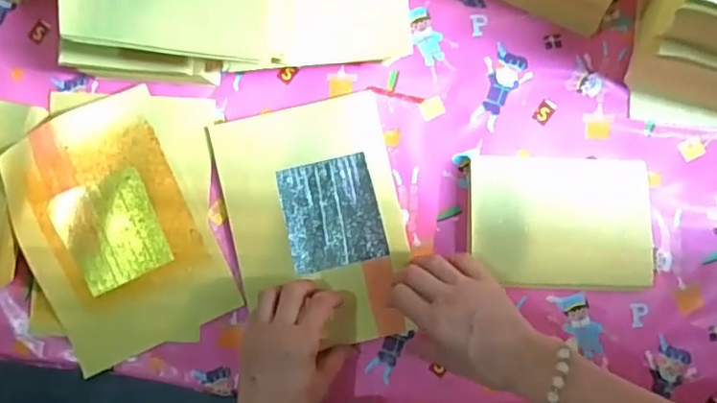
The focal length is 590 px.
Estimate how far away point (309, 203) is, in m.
0.55
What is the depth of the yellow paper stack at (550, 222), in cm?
53.9
